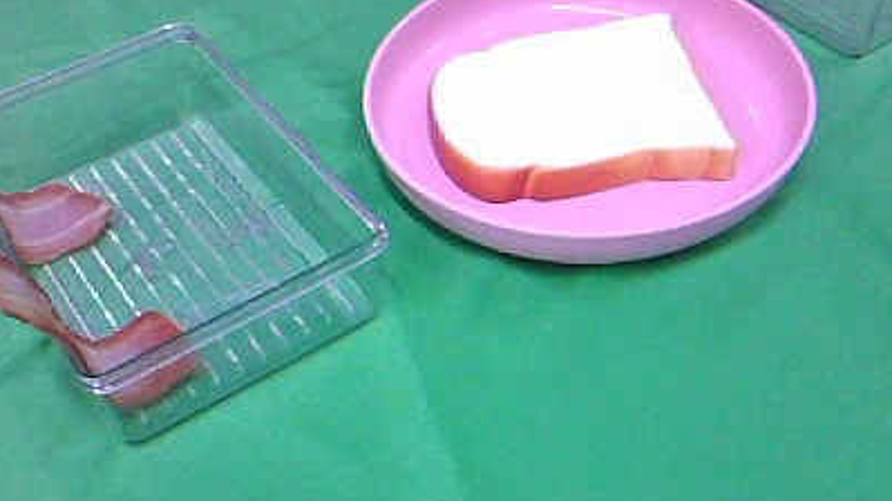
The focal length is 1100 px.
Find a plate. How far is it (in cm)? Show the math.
Position in the image: (754, 70)
Edges: (365, 110), (814, 110)
Size in pixels = 814 - 365 = 449 px
Physical size ≈ 20.7 cm
Distance from the camera = focal length × physical size / size in pixels = 1100 × 20.7 / 449 = 50.7 cm
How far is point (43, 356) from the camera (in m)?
0.475
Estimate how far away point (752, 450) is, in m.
0.424
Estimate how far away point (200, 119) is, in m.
0.568
